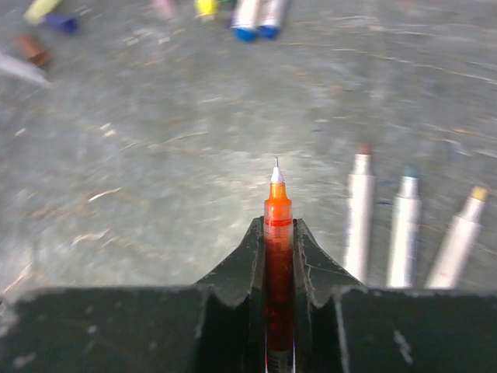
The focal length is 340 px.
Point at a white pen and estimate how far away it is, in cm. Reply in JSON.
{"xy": [463, 228], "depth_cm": 20.1}
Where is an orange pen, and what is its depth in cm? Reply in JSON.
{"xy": [278, 217], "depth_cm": 11.5}
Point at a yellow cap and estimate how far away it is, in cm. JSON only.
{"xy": [479, 192], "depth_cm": 20.0}
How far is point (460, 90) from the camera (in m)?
0.202
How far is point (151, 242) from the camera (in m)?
0.275
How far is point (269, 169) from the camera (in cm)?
24.2
